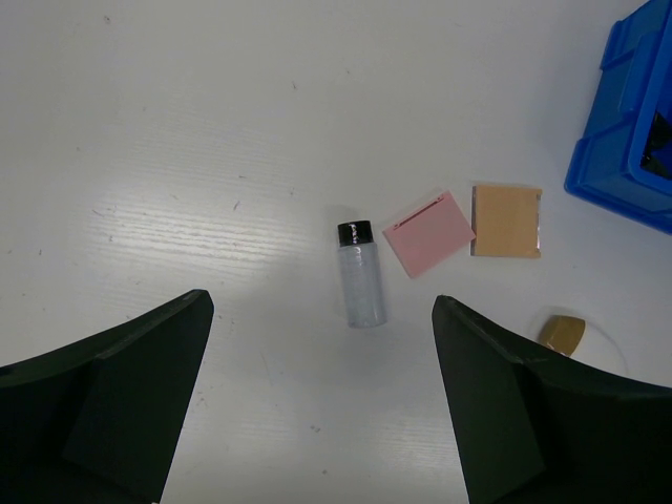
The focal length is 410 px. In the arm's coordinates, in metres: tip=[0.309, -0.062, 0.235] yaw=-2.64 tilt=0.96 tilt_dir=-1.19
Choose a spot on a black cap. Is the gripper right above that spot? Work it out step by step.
Black cap: pixel (353, 233)
Where the gripper would land: (290, 291)
Offset right in the picture: about 0.051 m
Offset up in the picture: about 0.049 m
Picture right, in the arm's axes = (cos(yaw), sin(yaw)) = (cos(-2.64), sin(-2.64)) = (-0.877, -0.481)
Picture up, in the arm's axes = (-sin(yaw), cos(yaw)) = (0.481, -0.877)
Move = offset right * picture right + offset up * picture up = 0.051 * (-0.877, -0.481) + 0.049 * (0.481, -0.877) = (-0.021, -0.068) m
Goal = tip + move = (0.309, -0.062) + (-0.021, -0.068) = (0.288, -0.130) m
Distance to move = sqrt((-0.021)^2 + (-0.068)^2) = 0.071 m
Lined up (within 0.02 m)? 0.071 >= 0.02, so no
